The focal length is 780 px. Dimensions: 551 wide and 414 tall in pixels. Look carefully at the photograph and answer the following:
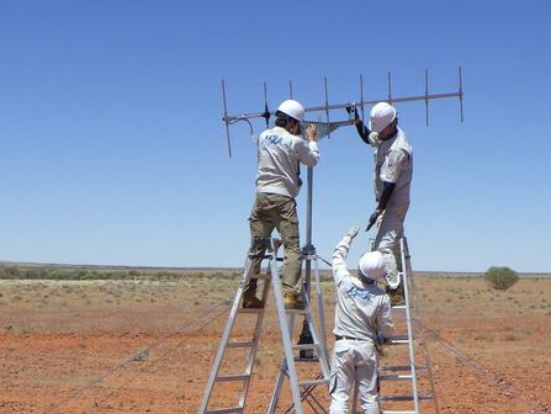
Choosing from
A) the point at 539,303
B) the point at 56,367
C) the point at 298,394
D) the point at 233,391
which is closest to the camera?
the point at 298,394

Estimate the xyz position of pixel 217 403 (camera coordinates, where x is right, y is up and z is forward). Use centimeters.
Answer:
(-85, -293, 1160)

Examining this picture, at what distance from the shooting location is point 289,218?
7.68 metres

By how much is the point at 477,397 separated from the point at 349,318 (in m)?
4.79

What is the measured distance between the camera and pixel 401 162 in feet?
25.5

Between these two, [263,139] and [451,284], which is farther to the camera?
[451,284]

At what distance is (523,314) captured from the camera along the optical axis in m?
32.2

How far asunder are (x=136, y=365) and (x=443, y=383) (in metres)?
6.15

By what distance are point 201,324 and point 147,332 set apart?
155 inches

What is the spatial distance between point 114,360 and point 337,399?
1007 centimetres

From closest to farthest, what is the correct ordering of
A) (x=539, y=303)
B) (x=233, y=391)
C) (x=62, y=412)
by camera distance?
(x=62, y=412), (x=233, y=391), (x=539, y=303)

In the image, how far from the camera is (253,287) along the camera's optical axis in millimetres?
8031

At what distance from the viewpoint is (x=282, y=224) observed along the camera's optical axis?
7698 millimetres

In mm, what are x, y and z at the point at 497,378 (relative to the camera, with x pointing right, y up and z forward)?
(3835, -2974, 13172)

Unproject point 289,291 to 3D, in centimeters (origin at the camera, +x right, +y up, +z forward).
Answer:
(14, -83, 764)

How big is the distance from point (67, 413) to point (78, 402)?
0.84 m

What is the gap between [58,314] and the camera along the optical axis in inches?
1235

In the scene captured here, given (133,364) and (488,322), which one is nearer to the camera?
(133,364)

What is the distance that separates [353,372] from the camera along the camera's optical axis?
7525 millimetres

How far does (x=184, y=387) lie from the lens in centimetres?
1288

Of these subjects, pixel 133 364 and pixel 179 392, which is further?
pixel 133 364

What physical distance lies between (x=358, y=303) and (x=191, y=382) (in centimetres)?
674

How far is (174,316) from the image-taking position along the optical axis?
103 feet
